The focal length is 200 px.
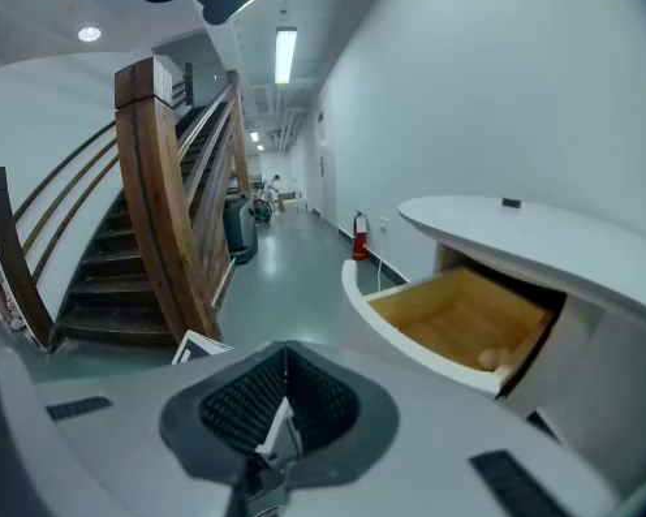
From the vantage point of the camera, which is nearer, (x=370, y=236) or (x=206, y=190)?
(x=206, y=190)

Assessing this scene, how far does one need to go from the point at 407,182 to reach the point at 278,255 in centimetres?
146.2

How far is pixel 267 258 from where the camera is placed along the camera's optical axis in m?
2.07

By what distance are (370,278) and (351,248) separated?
699 mm

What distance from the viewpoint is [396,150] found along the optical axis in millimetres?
1235

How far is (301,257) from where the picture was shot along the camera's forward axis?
81.54 inches

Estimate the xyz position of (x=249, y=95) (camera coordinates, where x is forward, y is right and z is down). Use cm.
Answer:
(244.2, -110.2, -264.8)

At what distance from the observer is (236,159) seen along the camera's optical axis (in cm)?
215.3

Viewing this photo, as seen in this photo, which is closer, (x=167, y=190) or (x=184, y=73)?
(x=167, y=190)

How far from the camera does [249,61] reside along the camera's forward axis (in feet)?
5.78

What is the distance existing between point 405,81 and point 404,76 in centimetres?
3.9

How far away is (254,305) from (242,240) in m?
0.80

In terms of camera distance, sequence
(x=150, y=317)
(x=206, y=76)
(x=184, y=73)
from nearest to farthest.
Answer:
1. (x=150, y=317)
2. (x=184, y=73)
3. (x=206, y=76)

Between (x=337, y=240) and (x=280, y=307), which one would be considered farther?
(x=337, y=240)

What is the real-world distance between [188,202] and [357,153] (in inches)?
64.72

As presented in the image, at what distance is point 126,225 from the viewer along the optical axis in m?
1.26

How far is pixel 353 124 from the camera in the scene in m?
1.73

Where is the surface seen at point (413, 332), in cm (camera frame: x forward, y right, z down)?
(37.7, 18.1, 14.7)

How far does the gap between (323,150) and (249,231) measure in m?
1.82

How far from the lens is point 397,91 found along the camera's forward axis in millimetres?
1022

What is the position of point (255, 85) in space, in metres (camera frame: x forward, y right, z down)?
(2.216, -0.912, -2.610)

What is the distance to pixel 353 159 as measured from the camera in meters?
1.92

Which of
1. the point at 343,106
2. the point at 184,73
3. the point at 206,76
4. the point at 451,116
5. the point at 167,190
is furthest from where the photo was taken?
the point at 206,76
